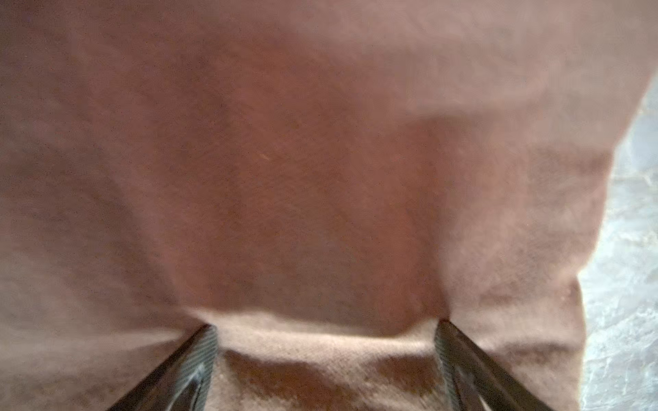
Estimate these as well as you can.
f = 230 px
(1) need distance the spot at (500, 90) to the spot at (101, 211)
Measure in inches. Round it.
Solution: 6 in.
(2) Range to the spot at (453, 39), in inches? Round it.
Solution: 3 in.
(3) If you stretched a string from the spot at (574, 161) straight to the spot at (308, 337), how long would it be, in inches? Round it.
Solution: 5 in.
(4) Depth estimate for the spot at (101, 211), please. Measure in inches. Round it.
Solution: 3 in.
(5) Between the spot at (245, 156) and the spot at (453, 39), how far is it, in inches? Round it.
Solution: 3 in.
